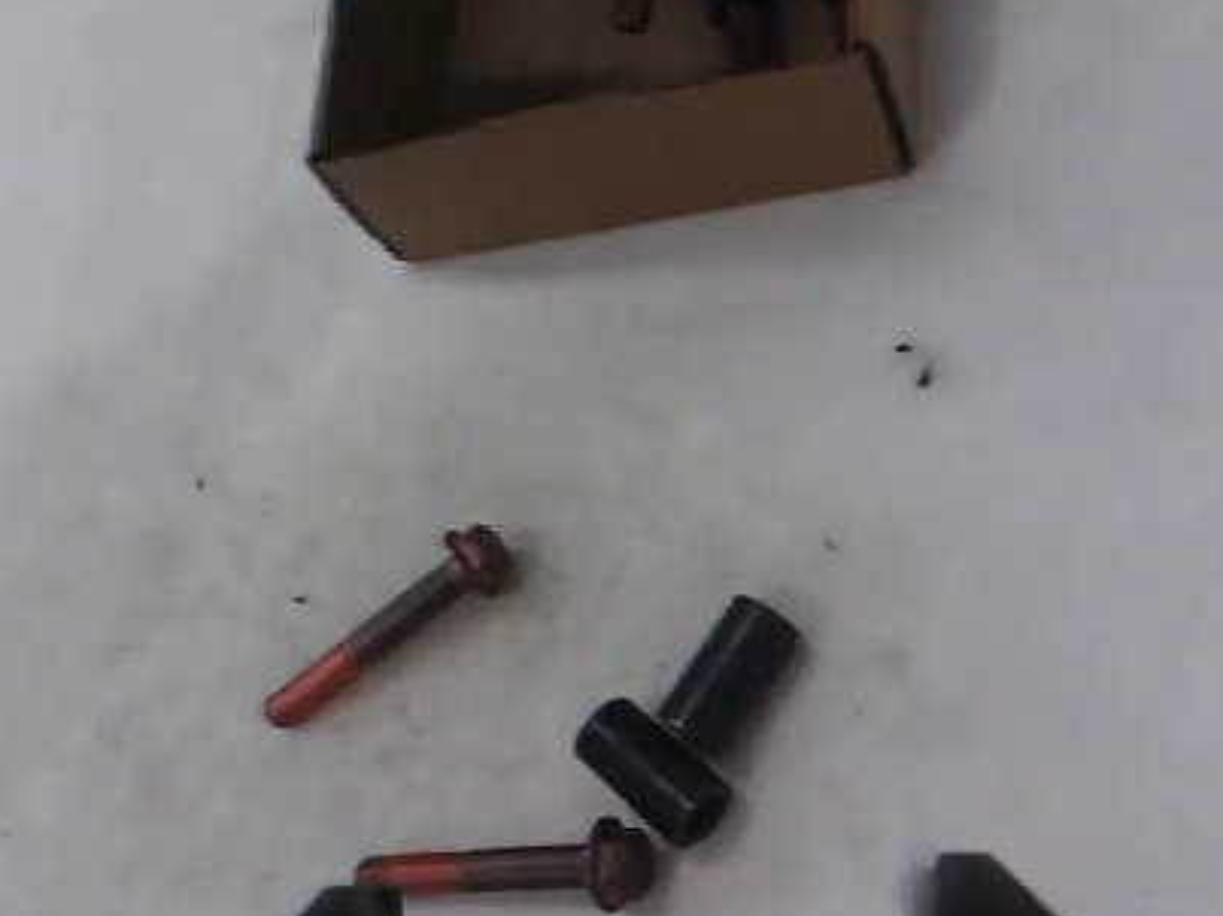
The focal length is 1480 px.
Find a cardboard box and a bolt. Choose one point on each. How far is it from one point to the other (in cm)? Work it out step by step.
Cardboard box: at (426, 156), depth ≈ 37.8 cm
Bolt: at (481, 565), depth ≈ 35.9 cm
Offset across the image ≈ 10.5 cm
Depth offset = 37.8 − 35.9 = 1.9 cm
Total distance = √(offset across the image² + depth offset²) = √(10.5² + 1.9²) = 10.7 cm
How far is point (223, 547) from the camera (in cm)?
40.1
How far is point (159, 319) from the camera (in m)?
0.439
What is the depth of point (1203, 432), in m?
0.323
